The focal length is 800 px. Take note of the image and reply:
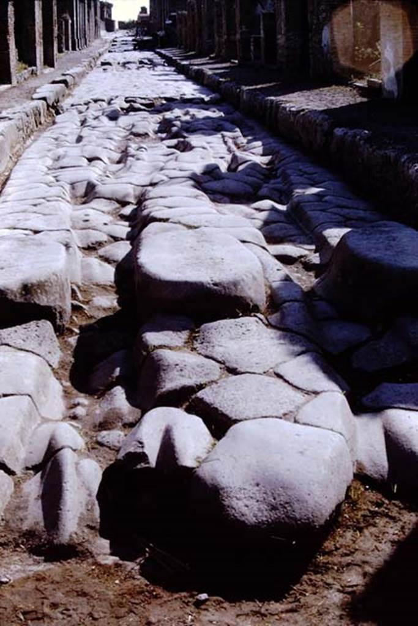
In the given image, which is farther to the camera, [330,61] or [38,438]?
[330,61]

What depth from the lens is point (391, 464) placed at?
2.44 metres

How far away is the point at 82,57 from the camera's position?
24203 mm

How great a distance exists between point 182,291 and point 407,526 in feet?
4.76

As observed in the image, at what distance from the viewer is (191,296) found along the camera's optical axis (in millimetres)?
3322

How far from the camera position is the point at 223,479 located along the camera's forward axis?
2203mm

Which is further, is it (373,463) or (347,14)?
(347,14)

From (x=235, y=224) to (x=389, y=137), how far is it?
6.14ft

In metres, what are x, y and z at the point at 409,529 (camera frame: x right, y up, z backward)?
(0.55, -0.60, -2.22)

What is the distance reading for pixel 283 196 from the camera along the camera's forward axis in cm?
584

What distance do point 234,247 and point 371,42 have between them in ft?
30.4

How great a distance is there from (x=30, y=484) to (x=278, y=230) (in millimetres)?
2819

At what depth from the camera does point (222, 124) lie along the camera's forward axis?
9.49 meters

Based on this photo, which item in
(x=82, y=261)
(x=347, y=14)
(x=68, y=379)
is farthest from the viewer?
(x=347, y=14)

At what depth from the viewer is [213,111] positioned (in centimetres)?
1106

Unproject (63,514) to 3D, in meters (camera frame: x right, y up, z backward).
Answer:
(-0.41, -0.57, -2.27)

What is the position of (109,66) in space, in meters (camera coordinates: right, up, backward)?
(-2.90, 7.17, -23.27)

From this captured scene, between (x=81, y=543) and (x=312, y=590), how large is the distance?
641 millimetres

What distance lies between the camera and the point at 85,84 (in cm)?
1634

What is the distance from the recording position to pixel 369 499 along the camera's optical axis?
234cm

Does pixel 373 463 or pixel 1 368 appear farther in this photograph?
pixel 1 368

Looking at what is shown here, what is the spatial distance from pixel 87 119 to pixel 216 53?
39.4 feet

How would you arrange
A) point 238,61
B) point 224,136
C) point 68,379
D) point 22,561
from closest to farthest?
point 22,561 → point 68,379 → point 224,136 → point 238,61
